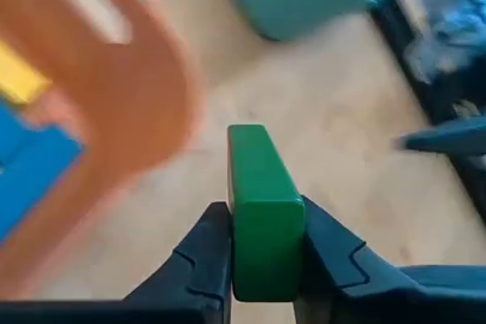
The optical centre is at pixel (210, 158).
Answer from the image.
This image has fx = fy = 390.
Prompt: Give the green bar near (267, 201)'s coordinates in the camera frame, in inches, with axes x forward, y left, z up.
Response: (3.2, -0.5, -0.3)

